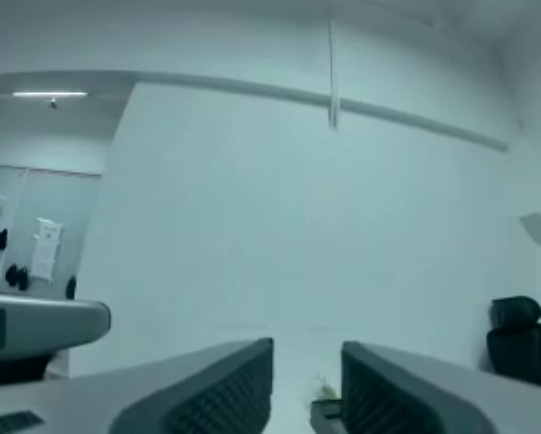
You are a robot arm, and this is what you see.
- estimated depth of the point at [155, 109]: 4.1 feet.
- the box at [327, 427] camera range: 2.1 feet.
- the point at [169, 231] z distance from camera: 3.6 feet.
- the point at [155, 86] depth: 4.2 feet.
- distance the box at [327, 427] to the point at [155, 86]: 5.2 feet.
